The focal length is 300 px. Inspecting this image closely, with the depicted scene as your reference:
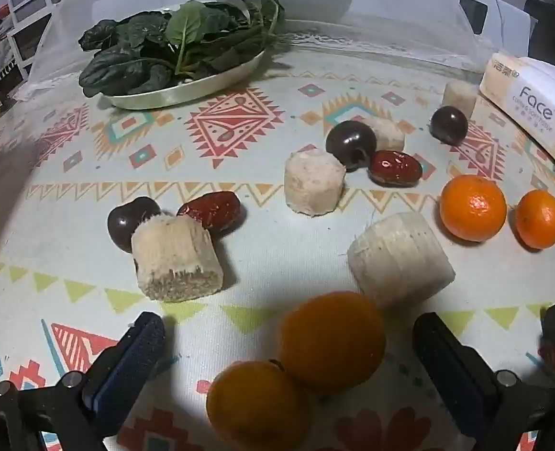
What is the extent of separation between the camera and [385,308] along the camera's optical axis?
0.10 meters

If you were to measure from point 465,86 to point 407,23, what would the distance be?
0.431ft

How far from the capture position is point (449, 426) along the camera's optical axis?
0.08m

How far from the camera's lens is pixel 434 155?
0.17m

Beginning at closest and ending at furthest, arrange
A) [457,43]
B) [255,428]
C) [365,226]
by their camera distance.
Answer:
[255,428]
[365,226]
[457,43]

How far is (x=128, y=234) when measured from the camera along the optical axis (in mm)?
124

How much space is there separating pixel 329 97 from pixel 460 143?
0.11m

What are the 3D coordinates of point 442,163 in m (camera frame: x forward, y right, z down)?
(0.171, 0.109, -0.042)

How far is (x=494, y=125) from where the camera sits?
205 mm

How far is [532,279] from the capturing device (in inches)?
4.59

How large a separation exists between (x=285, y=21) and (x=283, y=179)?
0.729ft

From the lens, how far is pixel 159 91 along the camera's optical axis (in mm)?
200

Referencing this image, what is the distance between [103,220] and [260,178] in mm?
97

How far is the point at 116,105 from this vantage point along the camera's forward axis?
0.22m

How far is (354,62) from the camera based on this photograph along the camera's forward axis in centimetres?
26.9

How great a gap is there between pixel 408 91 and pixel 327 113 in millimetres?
96

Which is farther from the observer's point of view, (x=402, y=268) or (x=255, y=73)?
(x=255, y=73)

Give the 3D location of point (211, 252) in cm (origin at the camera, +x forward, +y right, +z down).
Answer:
(11.2, -2.6, 1.0)

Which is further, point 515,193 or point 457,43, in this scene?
point 457,43

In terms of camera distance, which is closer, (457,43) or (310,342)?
(310,342)

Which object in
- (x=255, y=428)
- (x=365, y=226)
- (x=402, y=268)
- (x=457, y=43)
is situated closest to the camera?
(x=255, y=428)

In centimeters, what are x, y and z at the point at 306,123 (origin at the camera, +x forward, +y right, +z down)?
(19.7, 2.0, -7.1)

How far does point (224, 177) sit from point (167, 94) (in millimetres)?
102
